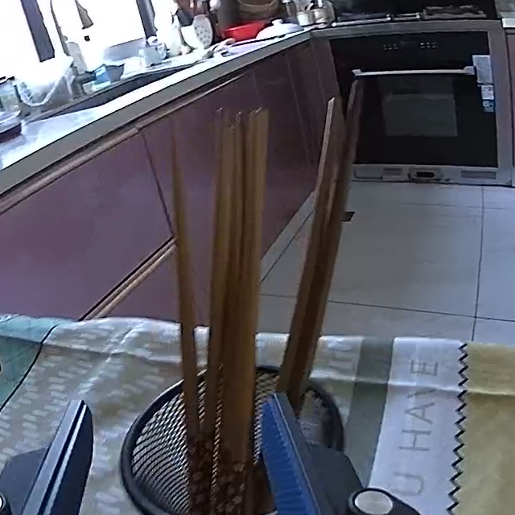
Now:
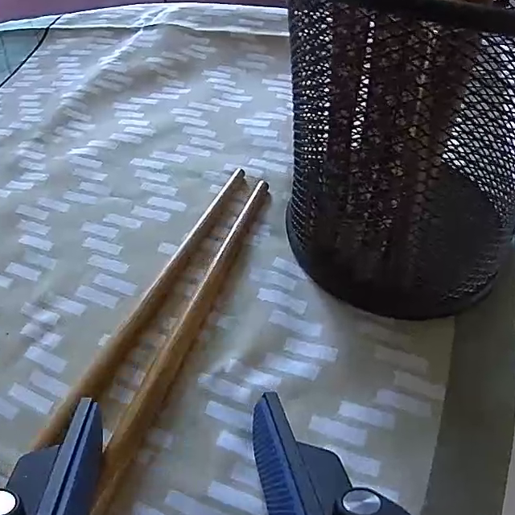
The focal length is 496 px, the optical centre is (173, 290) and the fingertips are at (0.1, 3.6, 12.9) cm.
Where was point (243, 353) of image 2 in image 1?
out of view
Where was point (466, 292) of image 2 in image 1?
out of view
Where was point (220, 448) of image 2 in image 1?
out of view
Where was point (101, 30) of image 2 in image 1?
[81, 352]
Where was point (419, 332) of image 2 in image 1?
out of view
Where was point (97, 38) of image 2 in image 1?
[78, 360]
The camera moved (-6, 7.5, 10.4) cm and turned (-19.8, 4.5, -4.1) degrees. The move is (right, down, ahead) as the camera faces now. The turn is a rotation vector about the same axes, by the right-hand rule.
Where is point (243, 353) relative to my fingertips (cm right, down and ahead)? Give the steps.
Match in image 1: out of view, so can't triangulate
Depth by eye ≈ 14.1 cm
Right of the camera = (x - centre x) * depth / focal length = (243 - 173) * 14.1 / 496 = 2.0 cm
Down from the camera = (y - centre y) * depth / focal length = (353 - 290) * 14.1 / 496 = 1.8 cm
Offset = (right, down, depth) - fingertips = (2.0, 1.8, 14.1) - (0.1, 3.6, 12.9) = (1.9, -1.8, 1.2) cm
Between the fingers? no
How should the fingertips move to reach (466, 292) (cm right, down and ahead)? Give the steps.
Match in image 1: out of view, so can't triangulate
Depth by eye ≈ 13.2 cm
Right of the camera ≈ 8.9 cm
Down from the camera ≈ 0.1 cm
Offset = (right, down, depth) - fingertips = (8.9, 0.1, 13.2) - (0.1, 3.6, 12.9) = (8.8, -3.5, 0.3) cm
Between the fingers? no
